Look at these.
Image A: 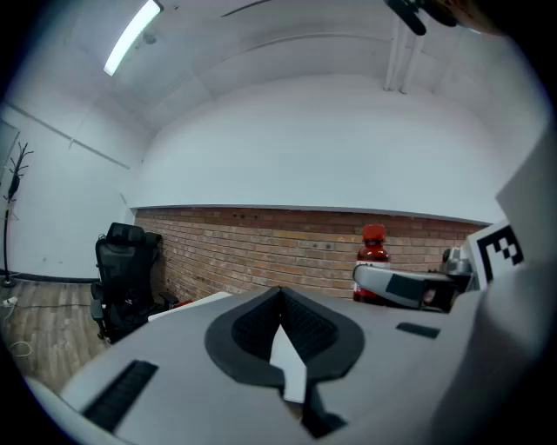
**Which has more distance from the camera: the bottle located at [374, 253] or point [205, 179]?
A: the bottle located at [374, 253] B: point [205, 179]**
B

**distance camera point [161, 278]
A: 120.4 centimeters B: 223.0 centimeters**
A

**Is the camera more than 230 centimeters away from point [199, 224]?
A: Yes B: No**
B

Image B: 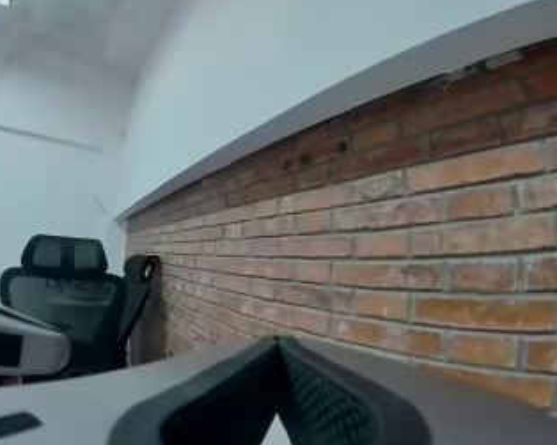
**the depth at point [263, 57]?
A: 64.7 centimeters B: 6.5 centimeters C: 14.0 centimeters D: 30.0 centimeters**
A

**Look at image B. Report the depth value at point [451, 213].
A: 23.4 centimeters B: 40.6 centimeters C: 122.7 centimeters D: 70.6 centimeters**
B

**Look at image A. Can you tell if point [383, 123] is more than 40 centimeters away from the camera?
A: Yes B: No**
A

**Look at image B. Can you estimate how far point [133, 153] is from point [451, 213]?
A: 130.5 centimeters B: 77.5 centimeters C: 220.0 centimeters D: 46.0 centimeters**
C

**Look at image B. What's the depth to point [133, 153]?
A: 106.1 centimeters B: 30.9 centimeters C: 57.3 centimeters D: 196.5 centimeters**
D

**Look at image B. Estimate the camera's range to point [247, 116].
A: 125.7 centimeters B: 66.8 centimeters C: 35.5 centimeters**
B

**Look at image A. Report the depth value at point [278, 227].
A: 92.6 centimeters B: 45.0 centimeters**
A

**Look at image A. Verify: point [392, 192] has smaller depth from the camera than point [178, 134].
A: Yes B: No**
A

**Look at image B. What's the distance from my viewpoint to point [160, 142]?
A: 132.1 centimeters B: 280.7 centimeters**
A

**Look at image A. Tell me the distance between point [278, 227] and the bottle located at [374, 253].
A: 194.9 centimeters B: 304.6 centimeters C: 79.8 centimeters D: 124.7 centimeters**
C

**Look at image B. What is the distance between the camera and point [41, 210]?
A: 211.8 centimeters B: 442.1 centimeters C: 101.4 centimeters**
A

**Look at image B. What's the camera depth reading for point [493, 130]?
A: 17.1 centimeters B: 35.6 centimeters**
B

